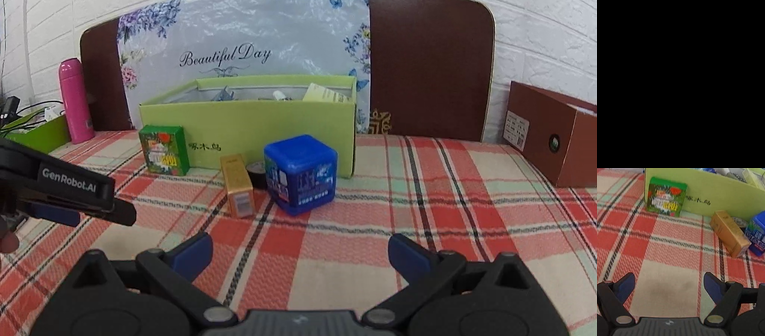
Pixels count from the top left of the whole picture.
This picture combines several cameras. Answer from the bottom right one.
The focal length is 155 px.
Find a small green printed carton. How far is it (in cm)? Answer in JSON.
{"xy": [665, 196], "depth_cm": 24.5}
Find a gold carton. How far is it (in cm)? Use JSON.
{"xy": [730, 232], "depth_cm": 22.6}
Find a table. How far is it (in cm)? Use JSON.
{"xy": [671, 258], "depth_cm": 21.5}
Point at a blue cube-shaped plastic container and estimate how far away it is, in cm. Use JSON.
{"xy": [763, 234], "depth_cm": 21.5}
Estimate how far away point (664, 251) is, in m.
0.221
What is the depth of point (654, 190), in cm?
23.8
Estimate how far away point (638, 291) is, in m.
0.177
